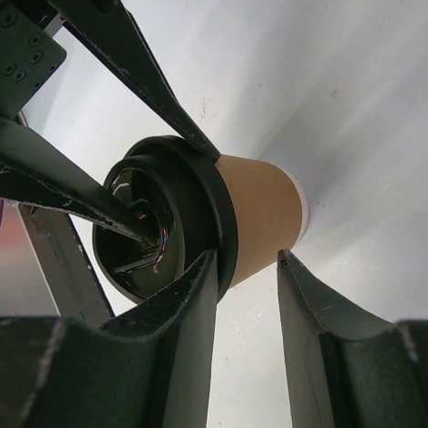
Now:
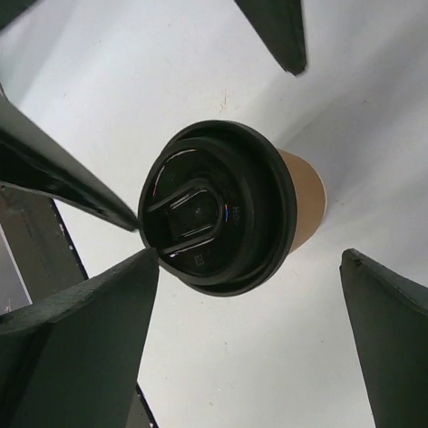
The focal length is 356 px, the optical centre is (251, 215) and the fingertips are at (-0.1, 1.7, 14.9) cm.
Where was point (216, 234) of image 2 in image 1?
[160, 254]
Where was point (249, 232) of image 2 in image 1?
[182, 252]
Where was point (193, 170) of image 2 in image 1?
[134, 188]
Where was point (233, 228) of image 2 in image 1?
[172, 247]
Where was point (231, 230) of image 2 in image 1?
[171, 250]
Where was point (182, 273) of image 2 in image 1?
[130, 294]
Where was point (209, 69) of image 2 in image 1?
[187, 79]
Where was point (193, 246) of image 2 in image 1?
[142, 266]
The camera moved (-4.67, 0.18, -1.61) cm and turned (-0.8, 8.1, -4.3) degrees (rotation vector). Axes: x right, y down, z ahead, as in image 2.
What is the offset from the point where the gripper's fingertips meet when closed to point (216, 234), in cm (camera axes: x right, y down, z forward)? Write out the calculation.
Same point in image 1: (160, 254)
Lens distortion: small
With the camera's turn undone = (160, 254) rotated by (0.8, -8.1, 4.3) degrees = (102, 242)
Disparity in x = 102 - 216 = -114 px
Pixels from centre = 102 - 251 = -149 px
Depth = (focal length * move right - pixels from centre * move ahead) / disparity = (356 * (-4.67) - (-149) * (-1.61)) / (-114) = (-1662.52 - 239.89) / (-114) = -1902.41 / (-114) = 16.7 cm
Right of the camera = (x - centre x) * depth / focal length = (216 - 251) * 16.7 / 356 = -1.6 cm
Down from the camera = (y - centre y) * depth / focal length = (234 - 215) * 16.7 / 356 = 0.9 cm
Offset = (right, down, depth) - fingertips = (-1.6, 0.9, 16.7) - (-0.1, 1.7, 14.9) = (-1.5, -0.8, 1.8) cm
Between the fingers? no
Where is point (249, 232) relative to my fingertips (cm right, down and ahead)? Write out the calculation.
Same point in image 1: (182, 252)
Lens distortion: small
With the camera's turn undone = (182, 252) rotated by (0.8, -8.1, 4.3) degrees = (126, 241)
Disparity in x = 126 - 249 = -123 px
Pixels from centre = 126 - 251 = -125 px
Depth = (focal length * move right - pixels from centre * move ahead) / disparity = (356 * (-4.67) - (-125) * (-1.61)) / (-123) = (-1662.52 - 201.25) / (-123) = -1863.77 / (-123) = 15.2 cm
Right of the camera = (x - centre x) * depth / focal length = (249 - 251) * 15.2 / 356 = -0.1 cm
Down from the camera = (y - centre y) * depth / focal length = (232 - 215) * 15.2 / 356 = 0.7 cm
Offset = (right, down, depth) - fingertips = (-0.1, 0.7, 15.2) - (-0.1, 1.7, 14.9) = (0.0, -1.0, 0.3) cm
Between the fingers? maybe
